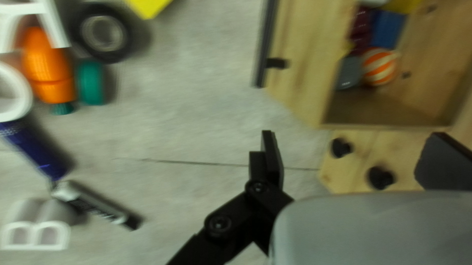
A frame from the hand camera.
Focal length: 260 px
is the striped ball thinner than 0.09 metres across Yes
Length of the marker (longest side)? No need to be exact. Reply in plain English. It comes to about 0.12 metres.
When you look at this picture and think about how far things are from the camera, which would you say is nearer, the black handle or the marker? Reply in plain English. That would be the black handle.
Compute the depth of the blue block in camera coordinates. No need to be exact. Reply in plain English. It's about 0.32 metres away.
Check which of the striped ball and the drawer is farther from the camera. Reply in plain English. It's the striped ball.
